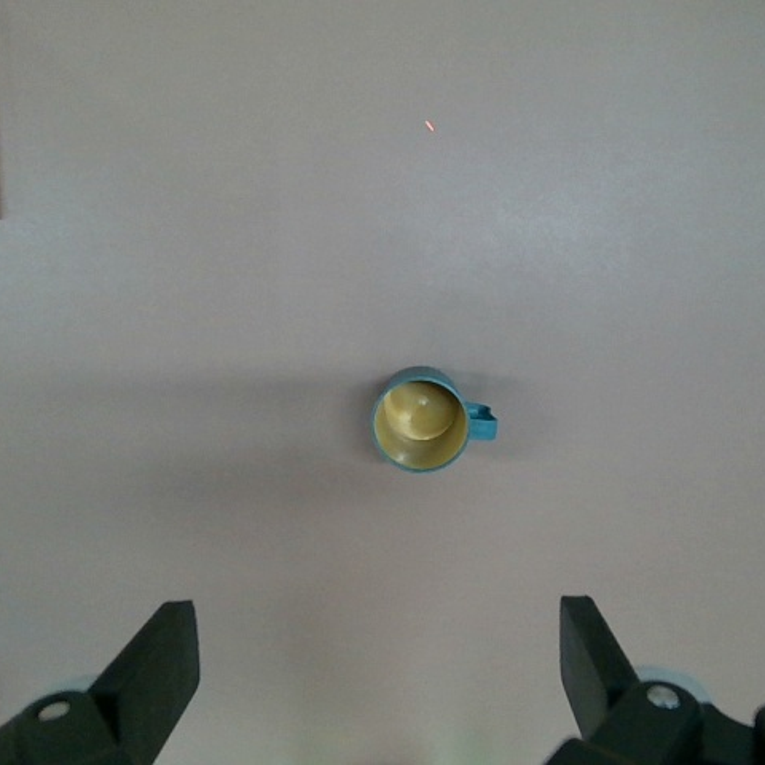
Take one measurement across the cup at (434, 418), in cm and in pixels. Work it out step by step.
Physical size ≈ 9.2 cm
Endpoints: (398, 466), (456, 390)
Apparent size = sqrt((456 - 398)^2 + (466 - 390)^2) = 96 px
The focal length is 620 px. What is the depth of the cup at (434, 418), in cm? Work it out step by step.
Distance from the camera = focal length * physical size / apparent size = 620 * 9.2 / 96 = 59.4 cm
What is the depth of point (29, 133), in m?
0.572
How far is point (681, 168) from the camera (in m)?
0.564
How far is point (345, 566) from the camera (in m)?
0.634
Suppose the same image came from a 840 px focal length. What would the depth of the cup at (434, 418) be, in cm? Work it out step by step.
Distance from the camera = focal length * physical size / apparent size = 840 * 9.2 / 96 = 80.5 cm
